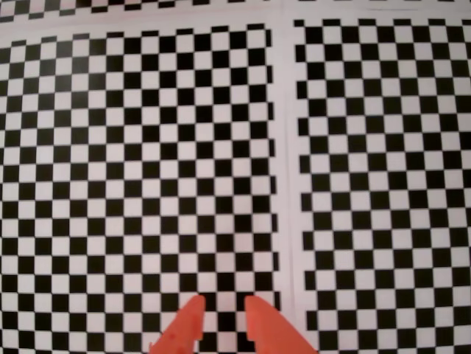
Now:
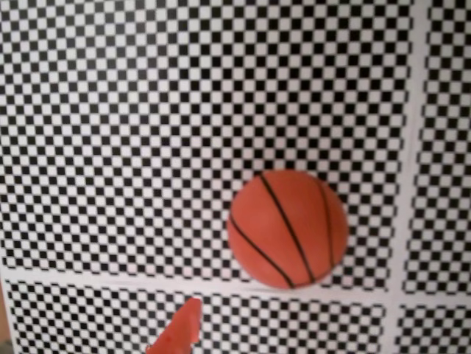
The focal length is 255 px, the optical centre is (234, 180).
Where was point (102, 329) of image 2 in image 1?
out of view
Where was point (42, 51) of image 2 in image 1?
out of view
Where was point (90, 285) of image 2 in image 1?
out of view
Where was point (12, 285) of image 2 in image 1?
out of view
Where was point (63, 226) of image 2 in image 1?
out of view
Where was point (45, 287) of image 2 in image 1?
out of view
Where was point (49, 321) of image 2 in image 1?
out of view
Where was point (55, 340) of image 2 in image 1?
out of view
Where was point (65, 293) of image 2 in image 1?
out of view
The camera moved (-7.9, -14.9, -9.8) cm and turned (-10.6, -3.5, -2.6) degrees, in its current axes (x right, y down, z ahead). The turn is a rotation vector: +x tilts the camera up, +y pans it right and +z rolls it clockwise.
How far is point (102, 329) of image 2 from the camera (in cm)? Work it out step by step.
Match in image 1: out of view, so can't triangulate
Estimated depth ~ 18.4 cm
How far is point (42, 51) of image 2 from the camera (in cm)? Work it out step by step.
Match in image 1: out of view, so can't triangulate
Estimated depth ~ 15.2 cm
